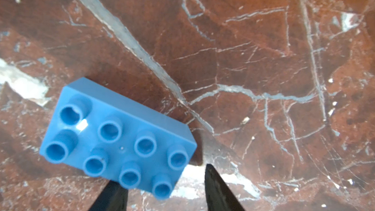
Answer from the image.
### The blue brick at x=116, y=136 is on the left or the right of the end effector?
left

